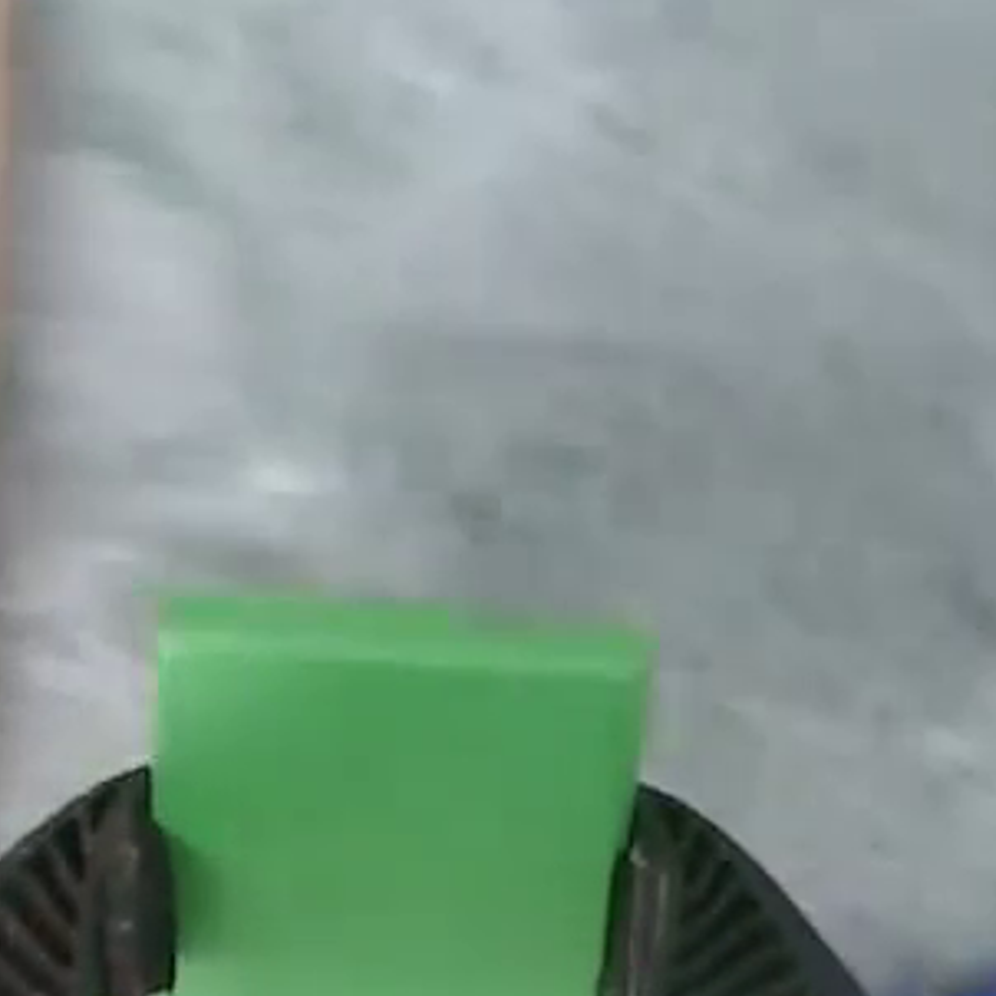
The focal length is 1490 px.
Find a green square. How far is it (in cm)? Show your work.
Location: (390, 786)
Endpoints: (156, 804), (619, 844)
Span in the image = √((619 − 156)² + (844 − 804)²) = 465 px
True span ≈ 3.7 cm
Depth = focal length × true span ÷ span in the image = 1490 × 3.7 ÷ 465 = 11.9 cm
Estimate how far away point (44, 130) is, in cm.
13.2
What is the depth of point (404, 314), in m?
0.138
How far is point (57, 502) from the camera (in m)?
0.143
